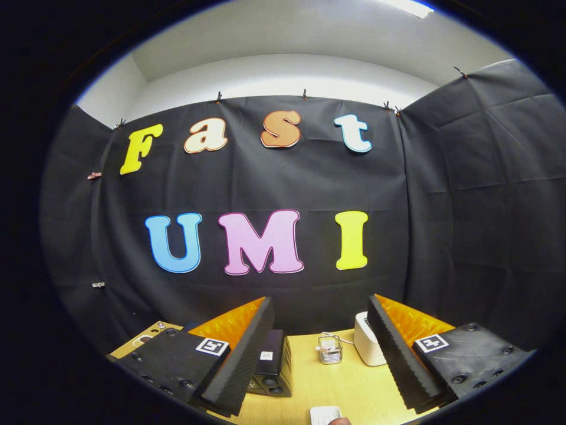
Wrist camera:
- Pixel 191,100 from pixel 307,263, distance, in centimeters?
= 133.7
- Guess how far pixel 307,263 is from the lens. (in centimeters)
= 81.0
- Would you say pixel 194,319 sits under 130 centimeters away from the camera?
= Yes.
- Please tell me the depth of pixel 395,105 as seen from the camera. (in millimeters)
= 1015
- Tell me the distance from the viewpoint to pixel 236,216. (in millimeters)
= 836
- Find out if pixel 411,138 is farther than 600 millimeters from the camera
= Yes.
